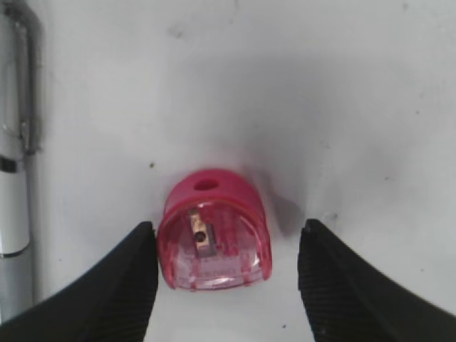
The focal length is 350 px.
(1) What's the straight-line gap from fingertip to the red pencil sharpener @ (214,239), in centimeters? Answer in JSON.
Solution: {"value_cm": 1.4}
